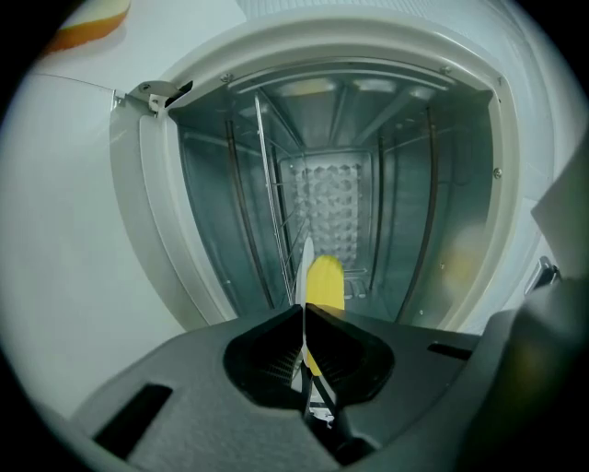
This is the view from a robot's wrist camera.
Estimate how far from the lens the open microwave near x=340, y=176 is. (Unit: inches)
10.7 inches

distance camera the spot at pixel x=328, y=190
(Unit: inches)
11.4 inches

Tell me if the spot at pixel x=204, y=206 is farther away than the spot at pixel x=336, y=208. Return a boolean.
False

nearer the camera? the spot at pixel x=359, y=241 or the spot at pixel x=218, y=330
The spot at pixel x=218, y=330

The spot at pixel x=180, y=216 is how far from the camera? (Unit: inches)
3.3 inches

